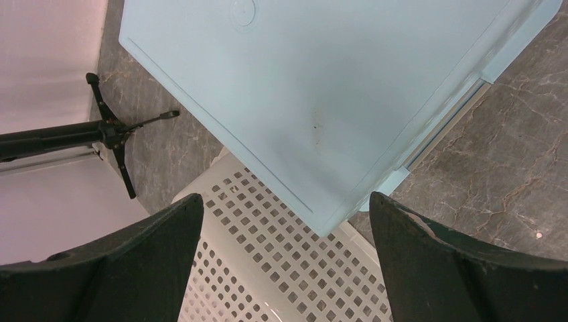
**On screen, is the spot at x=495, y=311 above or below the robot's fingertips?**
Below.

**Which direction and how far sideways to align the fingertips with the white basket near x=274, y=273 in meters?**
0.009 meters to the left.

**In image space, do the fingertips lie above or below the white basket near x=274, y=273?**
Above.

